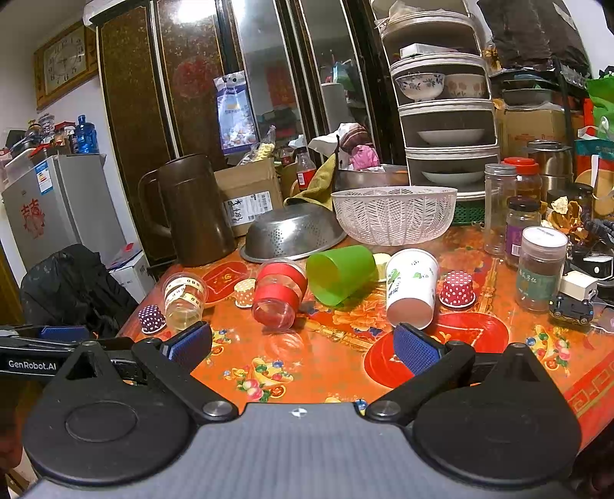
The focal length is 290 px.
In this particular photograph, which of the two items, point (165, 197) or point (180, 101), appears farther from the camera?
point (180, 101)

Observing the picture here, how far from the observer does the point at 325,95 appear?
112.8 centimetres

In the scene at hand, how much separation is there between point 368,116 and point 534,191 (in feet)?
3.126

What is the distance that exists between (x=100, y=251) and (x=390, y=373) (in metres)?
1.611

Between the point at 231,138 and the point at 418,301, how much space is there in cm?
103.9

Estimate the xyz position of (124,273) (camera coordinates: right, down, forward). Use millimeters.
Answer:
(-831, 80, 1139)

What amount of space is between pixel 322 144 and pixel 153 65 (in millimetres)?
917

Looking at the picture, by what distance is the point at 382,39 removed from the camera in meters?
0.501

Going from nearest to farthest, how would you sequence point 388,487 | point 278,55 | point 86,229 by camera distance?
point 388,487 → point 278,55 → point 86,229

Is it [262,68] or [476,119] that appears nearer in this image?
[476,119]

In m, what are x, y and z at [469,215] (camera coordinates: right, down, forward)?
(0.353, -0.087, 0.528)

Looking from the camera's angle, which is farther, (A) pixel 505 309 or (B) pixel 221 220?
(B) pixel 221 220

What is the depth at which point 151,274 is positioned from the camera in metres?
1.289

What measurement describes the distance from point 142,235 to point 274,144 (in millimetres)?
855

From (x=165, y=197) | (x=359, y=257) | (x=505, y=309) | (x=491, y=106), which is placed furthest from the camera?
(x=165, y=197)

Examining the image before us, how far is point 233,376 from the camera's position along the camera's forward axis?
29.2 cm

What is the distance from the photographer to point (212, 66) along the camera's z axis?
1003mm

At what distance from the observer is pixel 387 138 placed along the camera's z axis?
1.216 meters

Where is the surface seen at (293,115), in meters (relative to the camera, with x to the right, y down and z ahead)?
(-0.042, -0.616, 1.144)

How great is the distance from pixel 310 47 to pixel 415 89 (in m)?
0.831

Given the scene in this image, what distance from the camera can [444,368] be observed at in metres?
0.071

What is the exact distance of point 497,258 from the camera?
38.7cm

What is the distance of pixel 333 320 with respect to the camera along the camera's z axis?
1.168 feet
